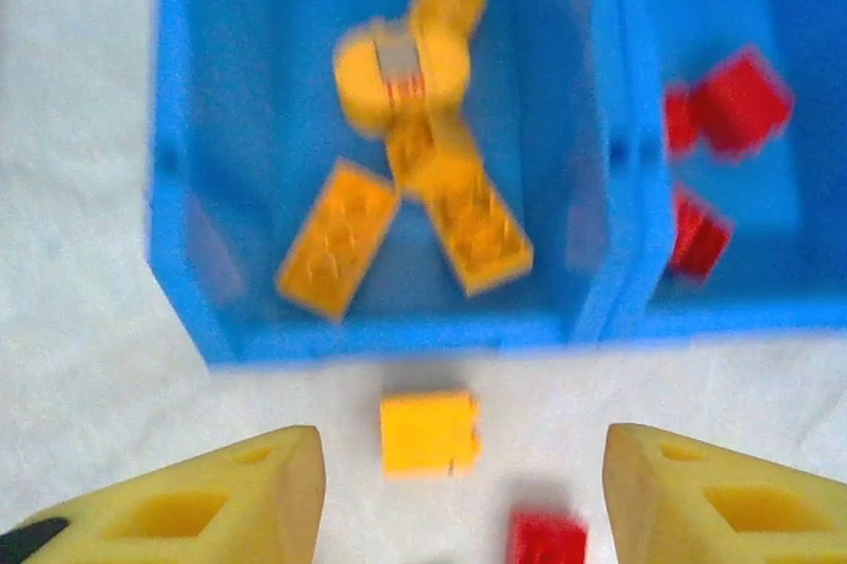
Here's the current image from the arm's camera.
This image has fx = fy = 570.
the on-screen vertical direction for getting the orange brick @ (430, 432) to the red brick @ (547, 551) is down
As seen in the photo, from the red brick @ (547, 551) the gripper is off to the left.
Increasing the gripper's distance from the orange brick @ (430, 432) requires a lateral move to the right.
